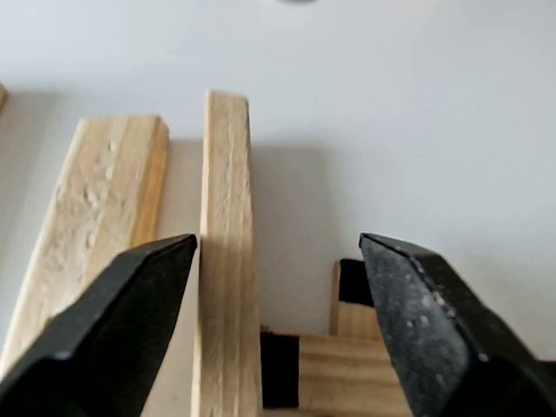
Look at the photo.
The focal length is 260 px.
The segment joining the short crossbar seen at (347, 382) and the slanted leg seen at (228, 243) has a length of 72 millimeters.
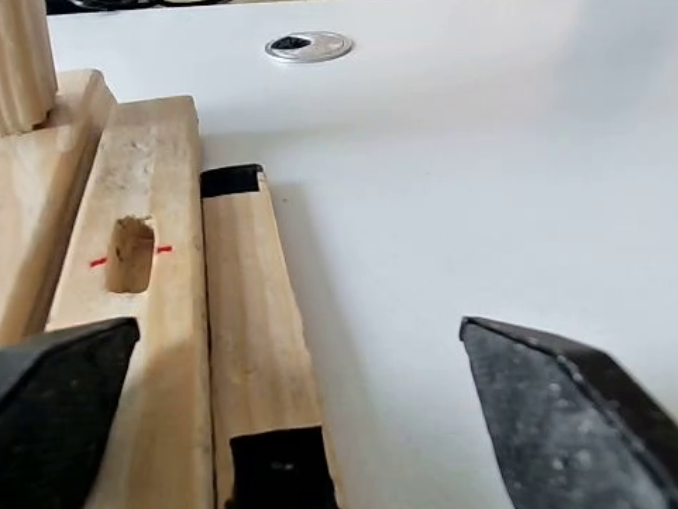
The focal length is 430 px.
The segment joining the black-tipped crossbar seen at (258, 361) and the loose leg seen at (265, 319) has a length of 14 millimeters.
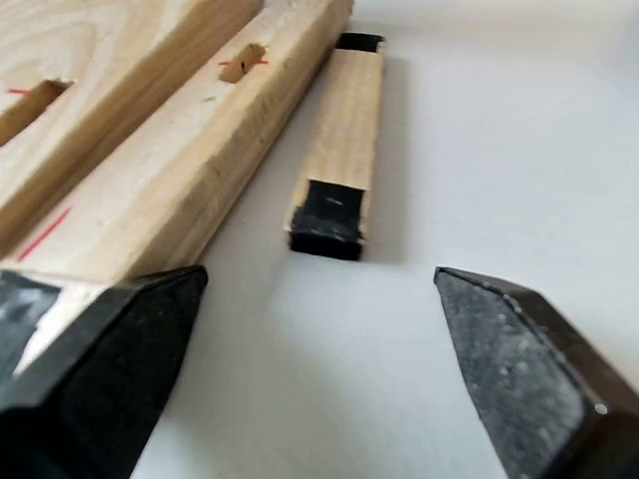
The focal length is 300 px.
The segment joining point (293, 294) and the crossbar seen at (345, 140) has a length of 70 millimeters.
